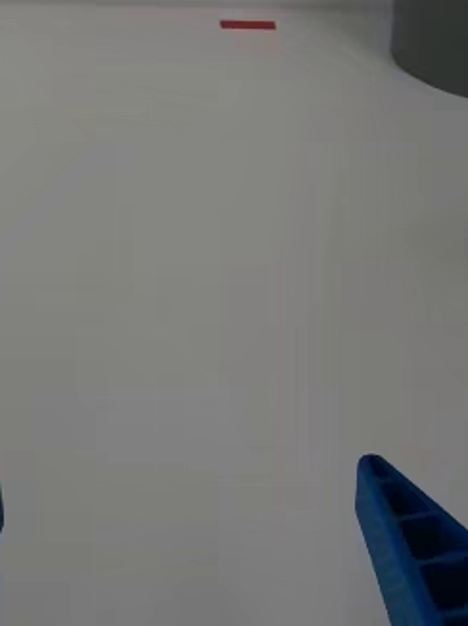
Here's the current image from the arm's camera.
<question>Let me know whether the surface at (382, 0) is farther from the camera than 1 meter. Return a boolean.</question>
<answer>false</answer>
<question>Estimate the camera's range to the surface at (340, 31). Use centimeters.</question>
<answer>60.9 centimeters</answer>
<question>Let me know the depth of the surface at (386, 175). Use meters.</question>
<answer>0.441 meters</answer>
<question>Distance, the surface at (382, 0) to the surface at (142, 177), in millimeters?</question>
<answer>344 millimeters</answer>
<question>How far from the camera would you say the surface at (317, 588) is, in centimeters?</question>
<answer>24.8 centimeters</answer>
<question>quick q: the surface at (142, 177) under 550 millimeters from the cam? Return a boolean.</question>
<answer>true</answer>
